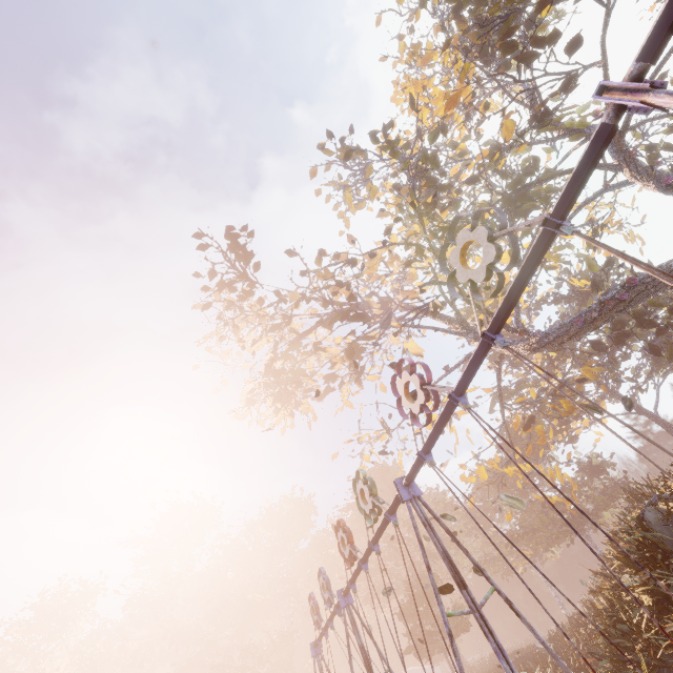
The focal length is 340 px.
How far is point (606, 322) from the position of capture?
44.2ft

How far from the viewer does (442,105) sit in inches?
849

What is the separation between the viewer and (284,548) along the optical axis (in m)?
65.4

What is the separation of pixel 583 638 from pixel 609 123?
2351 cm

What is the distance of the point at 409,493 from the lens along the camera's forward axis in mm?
6090

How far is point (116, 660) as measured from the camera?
155 ft

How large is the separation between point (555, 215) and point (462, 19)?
24644 mm

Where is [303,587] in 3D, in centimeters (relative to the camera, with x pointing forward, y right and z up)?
(5934, -584, -4423)

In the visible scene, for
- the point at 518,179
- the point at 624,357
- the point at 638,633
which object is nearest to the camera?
the point at 638,633

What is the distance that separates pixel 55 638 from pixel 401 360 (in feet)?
223

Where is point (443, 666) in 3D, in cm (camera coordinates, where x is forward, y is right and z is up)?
(5850, 1856, -5731)

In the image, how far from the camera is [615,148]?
16125mm

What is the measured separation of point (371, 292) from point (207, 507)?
68657 millimetres

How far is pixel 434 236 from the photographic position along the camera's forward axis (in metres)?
17.3

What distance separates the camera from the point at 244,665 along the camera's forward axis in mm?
45625

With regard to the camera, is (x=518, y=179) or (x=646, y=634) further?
(x=518, y=179)

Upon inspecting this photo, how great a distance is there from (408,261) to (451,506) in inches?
1743

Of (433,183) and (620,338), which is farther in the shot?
(620,338)

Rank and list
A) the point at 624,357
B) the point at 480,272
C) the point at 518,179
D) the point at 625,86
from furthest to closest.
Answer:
the point at 624,357 → the point at 518,179 → the point at 480,272 → the point at 625,86

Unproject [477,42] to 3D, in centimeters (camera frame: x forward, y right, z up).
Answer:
(2061, 866, 1800)

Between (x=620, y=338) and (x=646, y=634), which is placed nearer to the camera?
(x=646, y=634)

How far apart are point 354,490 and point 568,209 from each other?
7357 millimetres

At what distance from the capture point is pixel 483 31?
2017cm
